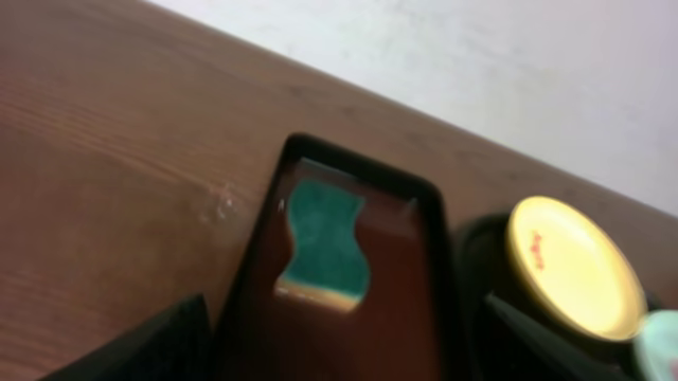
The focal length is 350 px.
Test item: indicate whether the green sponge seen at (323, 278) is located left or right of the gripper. left
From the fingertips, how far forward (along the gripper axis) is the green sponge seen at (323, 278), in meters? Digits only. 0.138
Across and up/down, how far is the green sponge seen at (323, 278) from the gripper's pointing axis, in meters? 0.013 left, 0.106 down
